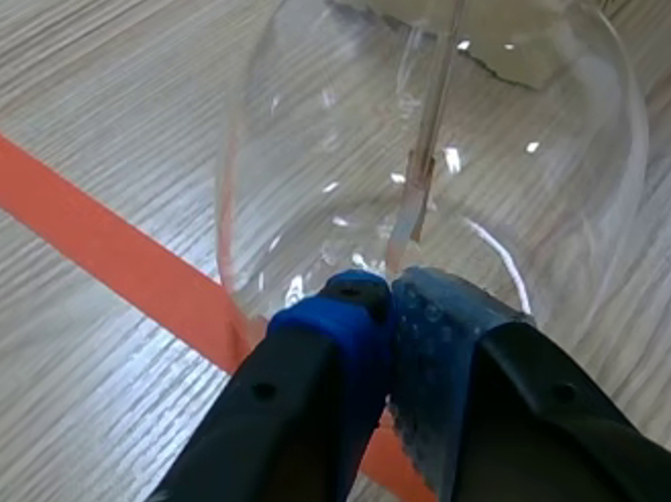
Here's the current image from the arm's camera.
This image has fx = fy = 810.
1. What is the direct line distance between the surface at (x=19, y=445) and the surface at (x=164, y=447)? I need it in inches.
around 1.3 inches
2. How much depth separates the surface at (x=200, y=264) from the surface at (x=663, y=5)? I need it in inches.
around 3.9 inches
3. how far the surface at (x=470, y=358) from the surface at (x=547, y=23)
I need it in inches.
around 2.7 inches
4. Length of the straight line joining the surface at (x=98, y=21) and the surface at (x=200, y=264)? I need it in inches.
around 4.8 inches
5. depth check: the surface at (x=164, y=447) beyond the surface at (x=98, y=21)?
no
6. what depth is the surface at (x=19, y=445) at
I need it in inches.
around 7.3 inches
